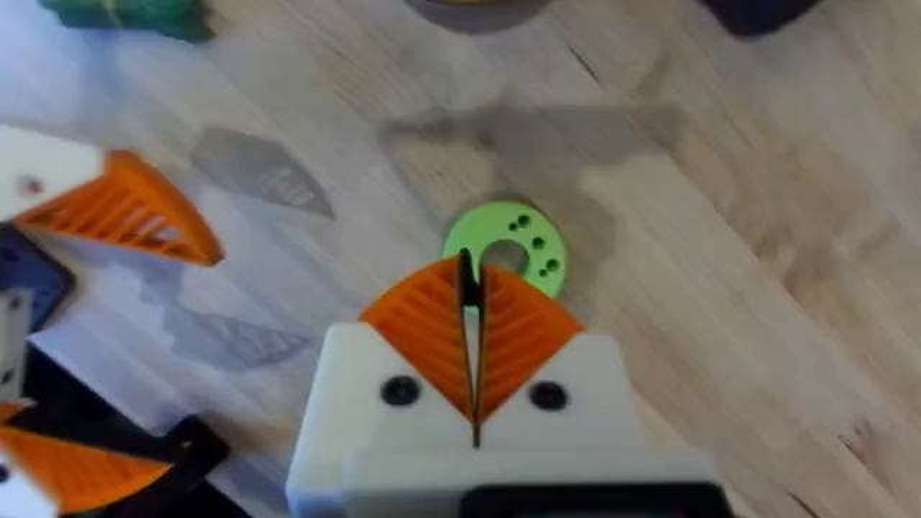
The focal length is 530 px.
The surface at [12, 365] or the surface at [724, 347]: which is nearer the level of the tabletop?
the surface at [724, 347]
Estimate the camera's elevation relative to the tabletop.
38.3 centimetres
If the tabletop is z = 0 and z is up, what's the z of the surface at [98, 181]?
17.2 centimetres
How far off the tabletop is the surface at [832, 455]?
0.0 centimetres
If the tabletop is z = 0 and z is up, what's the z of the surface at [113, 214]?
16.8 centimetres
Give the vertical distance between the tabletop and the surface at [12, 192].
17.9 centimetres
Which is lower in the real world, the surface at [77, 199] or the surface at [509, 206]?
the surface at [509, 206]
